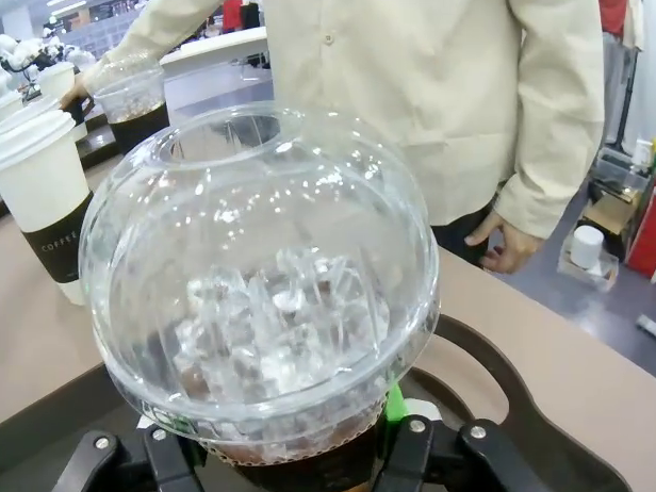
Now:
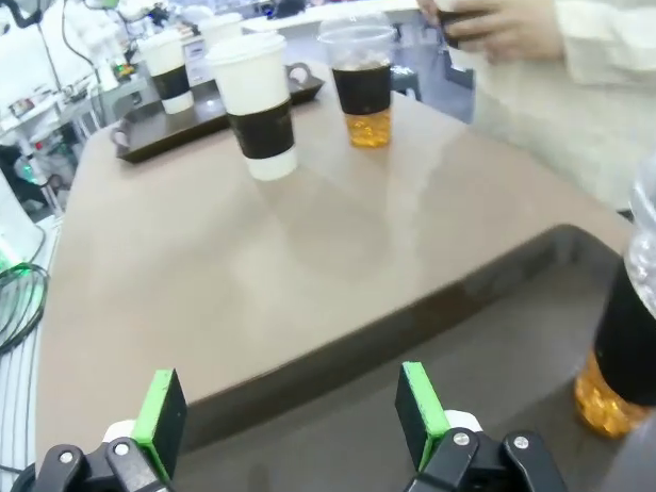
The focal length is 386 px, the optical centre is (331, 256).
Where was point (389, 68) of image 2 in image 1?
[163, 110]
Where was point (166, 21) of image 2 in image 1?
[52, 67]
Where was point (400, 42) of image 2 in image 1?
hidden
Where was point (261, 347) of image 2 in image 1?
[20, 405]
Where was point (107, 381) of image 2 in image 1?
out of view
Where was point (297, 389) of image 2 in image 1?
[28, 442]
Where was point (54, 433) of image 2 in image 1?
out of view
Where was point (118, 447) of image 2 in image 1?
on the gripper
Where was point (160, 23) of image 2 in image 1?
[46, 70]
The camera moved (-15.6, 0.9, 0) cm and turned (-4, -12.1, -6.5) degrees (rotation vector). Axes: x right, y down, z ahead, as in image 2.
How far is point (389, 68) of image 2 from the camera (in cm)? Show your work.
Same point in image 1: (163, 110)
Lens distortion: too large to triangulate
Estimated depth ≈ 41.5 cm
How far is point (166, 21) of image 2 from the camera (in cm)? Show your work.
Same point in image 1: (52, 67)
Lens distortion: too large to triangulate
Estimated depth ≈ 204.0 cm
